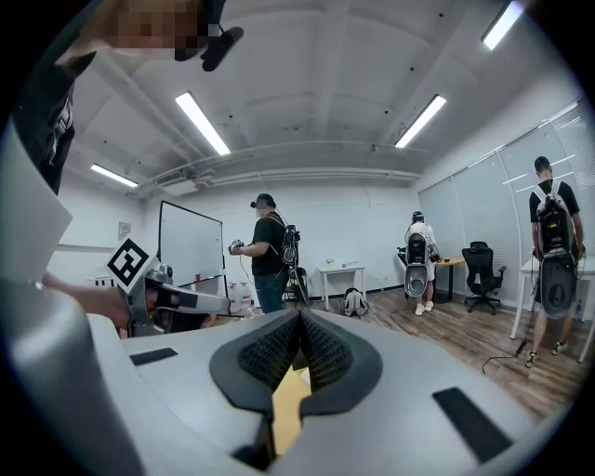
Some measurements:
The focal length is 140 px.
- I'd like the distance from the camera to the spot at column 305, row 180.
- 330.7 cm.
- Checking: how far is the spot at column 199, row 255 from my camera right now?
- 162.4 cm.
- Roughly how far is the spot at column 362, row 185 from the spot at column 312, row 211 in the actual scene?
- 149.3 cm.
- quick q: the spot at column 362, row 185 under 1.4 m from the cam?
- No.
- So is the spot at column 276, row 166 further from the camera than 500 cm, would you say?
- No.
